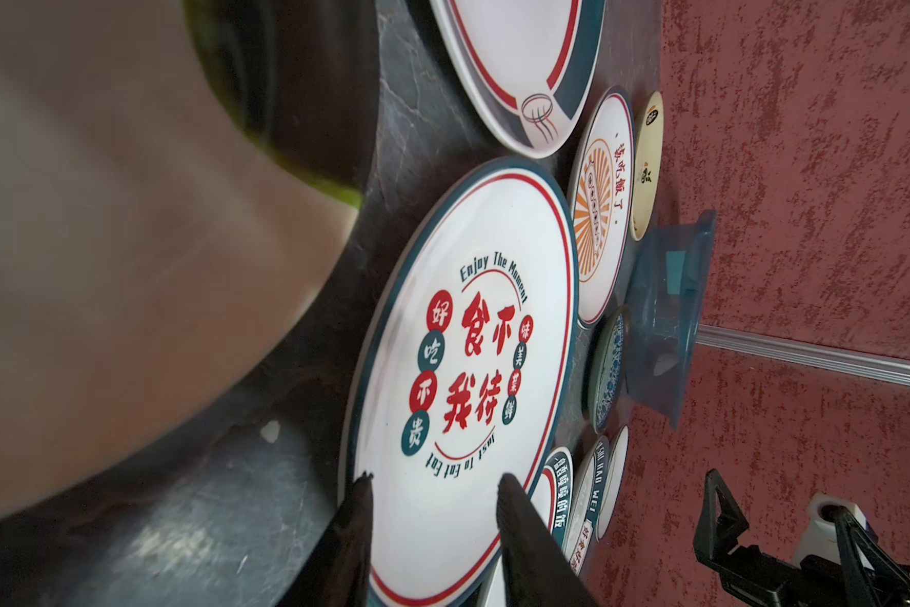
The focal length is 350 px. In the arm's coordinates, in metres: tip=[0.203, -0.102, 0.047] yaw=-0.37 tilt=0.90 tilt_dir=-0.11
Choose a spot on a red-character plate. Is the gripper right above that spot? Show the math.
Red-character plate: pixel (461, 374)
Going straight down, the gripper lands at: (334, 430)
Offset right in the picture ≈ 0.068 m
Offset up in the picture ≈ -0.005 m, ignoring height (the point only appears above the landing spot because of the viewpoint)
Picture right, in the arm's axes = (cos(yaw), sin(yaw)) = (cos(-0.37), sin(-0.37)) = (0.932, -0.362)
Picture up, in the arm's axes = (-sin(yaw), cos(yaw)) = (0.362, 0.932)
Move = offset right × picture right + offset up × picture up = 0.068 × (0.932, -0.362) + (-0.005) × (0.362, 0.932) = (0.062, -0.029) m
Target = tip + move = (0.203, -0.102) + (0.062, -0.029) = (0.265, -0.131) m
Length of the move = √(0.062² + (-0.029)²) = 0.068 m
Lined up (within 0.02 m)? 0.068 ≥ 0.02, so no
